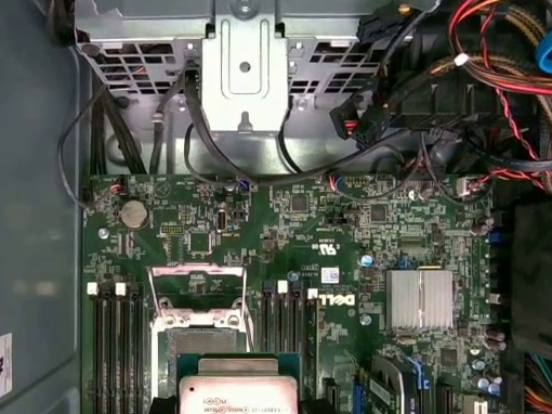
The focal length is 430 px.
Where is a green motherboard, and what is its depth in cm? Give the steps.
Pixel: (341, 281)
Opposite edges: (82, 325), (486, 325)
Size in the image = 486 - 82 = 404 px
Physical size ~ 29.9 cm
Distance = focal length * physical size / size in the image = 430 * 29.9 / 404 = 31.8 cm
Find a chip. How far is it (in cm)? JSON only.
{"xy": [378, 210], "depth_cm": 31.6}
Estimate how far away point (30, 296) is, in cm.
24.0
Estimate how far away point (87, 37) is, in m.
0.25
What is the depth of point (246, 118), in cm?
23.8
